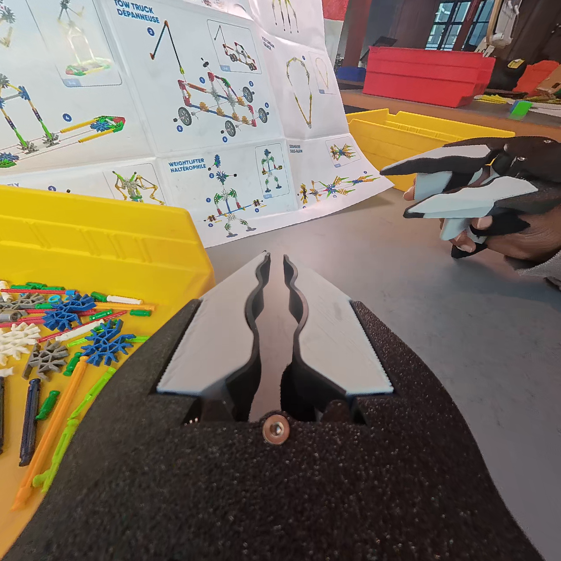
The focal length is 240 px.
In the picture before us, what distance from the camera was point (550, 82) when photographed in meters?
2.048

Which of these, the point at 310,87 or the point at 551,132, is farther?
the point at 551,132

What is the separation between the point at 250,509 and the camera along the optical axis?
1.62 inches

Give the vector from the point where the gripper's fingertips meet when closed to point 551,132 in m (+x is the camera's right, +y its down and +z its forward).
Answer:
(0.551, -0.287, 0.326)

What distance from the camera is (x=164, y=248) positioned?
191mm

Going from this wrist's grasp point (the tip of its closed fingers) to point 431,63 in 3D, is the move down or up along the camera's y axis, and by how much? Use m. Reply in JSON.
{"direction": "up", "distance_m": 0.518}

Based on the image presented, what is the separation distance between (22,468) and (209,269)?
162 millimetres

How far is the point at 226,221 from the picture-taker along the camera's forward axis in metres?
0.347

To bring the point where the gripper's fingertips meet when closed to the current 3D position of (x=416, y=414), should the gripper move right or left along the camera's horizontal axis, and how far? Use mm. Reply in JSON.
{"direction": "right", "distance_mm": 34}

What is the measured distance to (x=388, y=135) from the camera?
442mm

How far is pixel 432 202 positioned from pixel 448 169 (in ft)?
0.240

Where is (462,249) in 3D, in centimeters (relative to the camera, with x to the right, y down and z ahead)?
(22.0, -3.7, 28.4)

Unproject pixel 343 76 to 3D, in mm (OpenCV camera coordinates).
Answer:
(674, -2198, 2531)

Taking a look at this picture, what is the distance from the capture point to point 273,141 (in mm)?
354

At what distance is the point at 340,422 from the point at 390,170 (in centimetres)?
25.6

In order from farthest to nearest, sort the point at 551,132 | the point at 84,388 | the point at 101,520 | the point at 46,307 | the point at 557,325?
the point at 551,132 → the point at 557,325 → the point at 46,307 → the point at 84,388 → the point at 101,520

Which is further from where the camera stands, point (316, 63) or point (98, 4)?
point (316, 63)

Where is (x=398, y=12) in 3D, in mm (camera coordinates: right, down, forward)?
(1817, -4116, 3610)

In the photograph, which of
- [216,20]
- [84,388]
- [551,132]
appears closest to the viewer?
[84,388]

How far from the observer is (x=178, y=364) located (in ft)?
0.232

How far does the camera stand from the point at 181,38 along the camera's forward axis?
26.5 centimetres

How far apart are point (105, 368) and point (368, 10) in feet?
14.485

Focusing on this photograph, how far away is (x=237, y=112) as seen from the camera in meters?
0.315

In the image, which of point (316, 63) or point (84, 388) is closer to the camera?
point (84, 388)

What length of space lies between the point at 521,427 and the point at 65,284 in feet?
1.330

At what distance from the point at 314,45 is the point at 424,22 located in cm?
554.9

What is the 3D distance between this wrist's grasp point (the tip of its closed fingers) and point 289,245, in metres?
0.174
